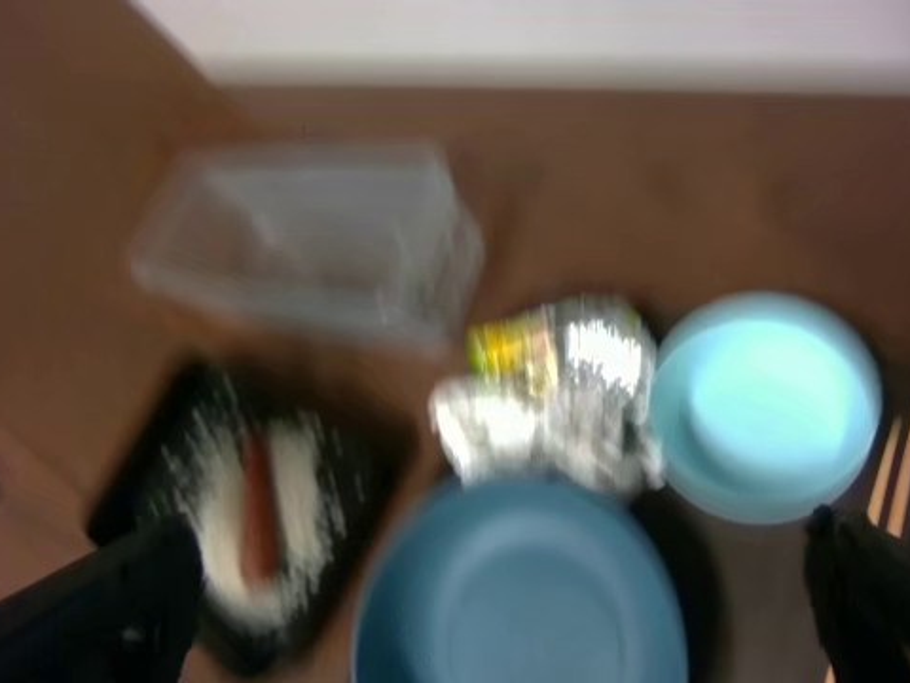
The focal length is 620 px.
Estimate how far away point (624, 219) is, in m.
0.47
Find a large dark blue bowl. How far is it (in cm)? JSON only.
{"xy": [518, 594], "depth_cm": 39.4}
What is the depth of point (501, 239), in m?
0.51
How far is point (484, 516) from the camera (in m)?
0.41
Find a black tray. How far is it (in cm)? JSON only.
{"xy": [366, 446], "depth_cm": 48.6}
